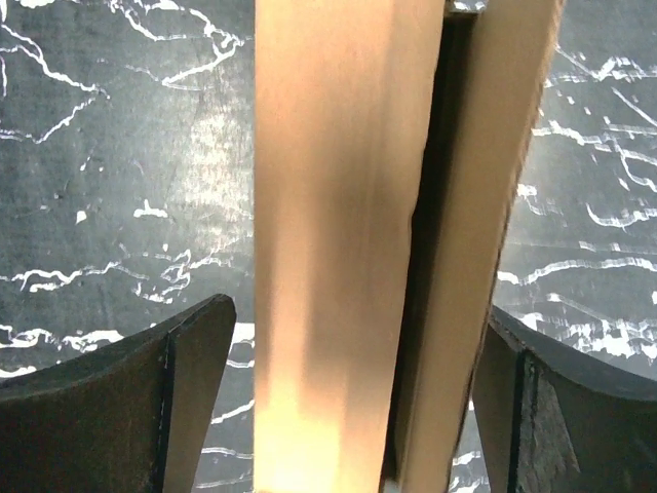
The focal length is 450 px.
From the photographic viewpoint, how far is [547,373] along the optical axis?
0.076 meters

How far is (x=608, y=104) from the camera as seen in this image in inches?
8.02

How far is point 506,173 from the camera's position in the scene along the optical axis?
0.084 meters

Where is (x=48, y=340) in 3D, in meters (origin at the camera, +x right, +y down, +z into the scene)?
(-0.156, 0.053, 0.262)

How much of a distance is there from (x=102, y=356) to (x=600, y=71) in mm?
229

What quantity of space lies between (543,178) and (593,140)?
0.098ft

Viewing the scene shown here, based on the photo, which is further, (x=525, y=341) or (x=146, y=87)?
(x=146, y=87)

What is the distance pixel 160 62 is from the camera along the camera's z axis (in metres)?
0.207

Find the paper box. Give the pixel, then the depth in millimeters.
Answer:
(334,185), 126 millimeters

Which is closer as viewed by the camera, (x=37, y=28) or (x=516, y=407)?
(x=516, y=407)

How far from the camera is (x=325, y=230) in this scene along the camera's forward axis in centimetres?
13.1

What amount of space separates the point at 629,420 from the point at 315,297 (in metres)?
0.096

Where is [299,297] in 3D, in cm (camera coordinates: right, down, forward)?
(-0.9, 1.6, 14.0)

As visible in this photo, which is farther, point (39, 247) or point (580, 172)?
point (39, 247)

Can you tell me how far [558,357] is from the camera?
0.083 metres

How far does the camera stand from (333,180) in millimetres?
125

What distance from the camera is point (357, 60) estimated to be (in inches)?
4.49

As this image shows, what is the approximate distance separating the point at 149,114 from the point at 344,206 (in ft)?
0.440
